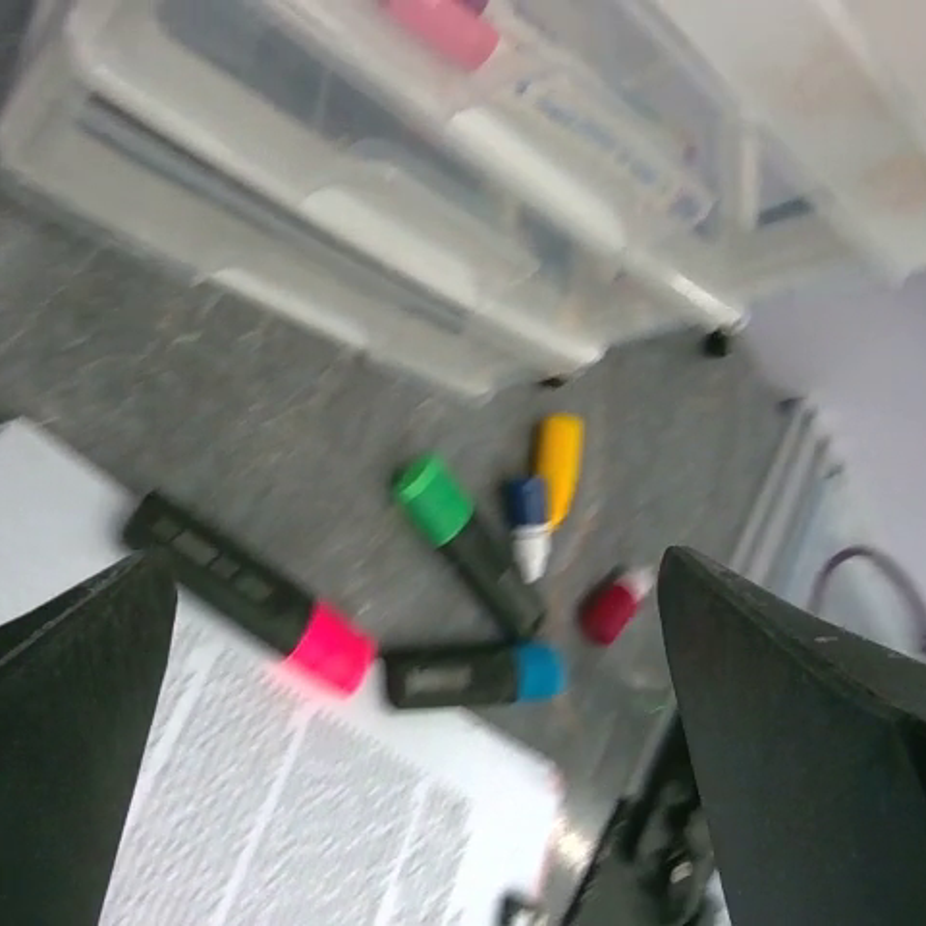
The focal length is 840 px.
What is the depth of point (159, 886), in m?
0.267
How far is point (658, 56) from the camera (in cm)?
21.8
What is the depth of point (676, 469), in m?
0.532
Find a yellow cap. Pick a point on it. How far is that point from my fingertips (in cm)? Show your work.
Where the fingertips would meet: pixel (415, 570), depth: about 14.9 cm
Yellow cap: pixel (564, 425), depth: about 43.3 cm
Forward = object depth - fingertip depth = 43.3 - 14.9 = 28.4 cm
Right of the fingertips: about 7.4 cm
Down from the fingertips: about -4.0 cm
Straight-line distance = sqrt(forward^2 + right^2 + down^2) = sqrt(28.4^2 + 7.4^2 + (-4.0)^2) = 29.6 cm
